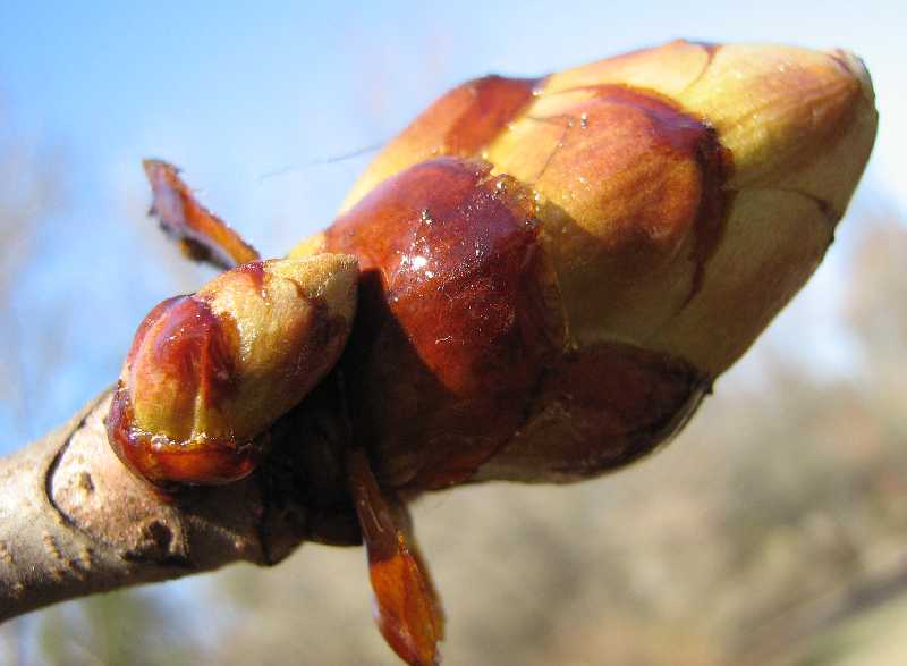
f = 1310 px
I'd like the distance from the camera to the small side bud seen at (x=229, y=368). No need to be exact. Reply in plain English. The depth is 4 centimetres.
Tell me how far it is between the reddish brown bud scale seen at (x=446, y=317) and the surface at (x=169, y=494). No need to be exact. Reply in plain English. The distance is about 1 centimetre.
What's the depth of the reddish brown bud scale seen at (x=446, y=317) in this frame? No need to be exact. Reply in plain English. The camera is 4 centimetres from the reddish brown bud scale seen at (x=446, y=317).
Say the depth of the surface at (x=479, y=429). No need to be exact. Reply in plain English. About 5 centimetres from the camera.
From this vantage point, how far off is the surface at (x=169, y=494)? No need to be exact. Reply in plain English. 4 centimetres, roughly.
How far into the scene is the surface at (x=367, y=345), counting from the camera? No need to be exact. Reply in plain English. The camera is 5 centimetres from the surface at (x=367, y=345).
